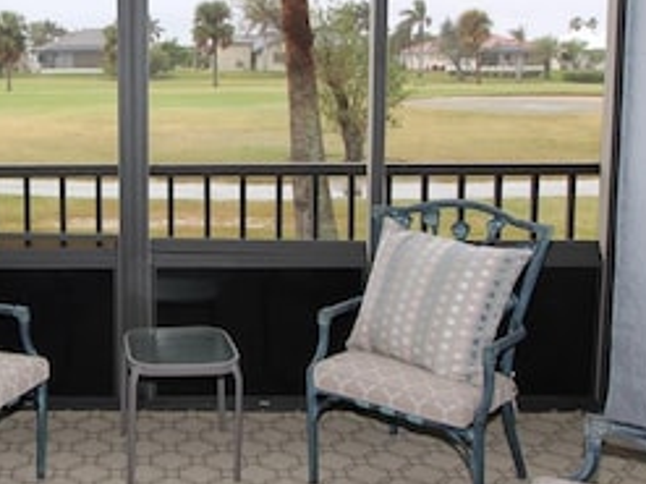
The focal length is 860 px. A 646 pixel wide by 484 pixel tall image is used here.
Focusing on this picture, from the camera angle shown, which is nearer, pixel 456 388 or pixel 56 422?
pixel 456 388

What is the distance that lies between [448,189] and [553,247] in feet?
1.74

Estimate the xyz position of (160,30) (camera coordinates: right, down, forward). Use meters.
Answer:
(-0.67, -0.89, 3.49)

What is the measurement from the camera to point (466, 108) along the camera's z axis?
390 centimetres

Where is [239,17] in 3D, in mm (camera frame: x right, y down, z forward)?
(-356, -964, 3619)

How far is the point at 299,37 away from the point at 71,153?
1122mm

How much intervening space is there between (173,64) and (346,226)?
3.54 feet

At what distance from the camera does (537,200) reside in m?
4.25

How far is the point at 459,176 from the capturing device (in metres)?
4.17

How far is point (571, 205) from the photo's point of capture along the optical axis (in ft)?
13.6

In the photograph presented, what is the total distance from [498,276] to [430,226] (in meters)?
0.48

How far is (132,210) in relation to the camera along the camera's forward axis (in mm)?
3579

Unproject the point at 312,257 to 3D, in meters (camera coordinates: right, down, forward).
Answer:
(-0.06, 0.06, 3.79)

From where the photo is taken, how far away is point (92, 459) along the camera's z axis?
3.28m

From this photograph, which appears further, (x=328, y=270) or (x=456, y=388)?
(x=328, y=270)

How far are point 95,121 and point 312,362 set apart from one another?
1333 mm

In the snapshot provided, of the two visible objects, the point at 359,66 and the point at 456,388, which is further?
the point at 359,66

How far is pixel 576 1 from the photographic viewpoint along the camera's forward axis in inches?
148

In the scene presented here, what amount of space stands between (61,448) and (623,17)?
2.84 m

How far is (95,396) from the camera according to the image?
12.1 feet

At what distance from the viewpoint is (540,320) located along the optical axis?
3.94 metres
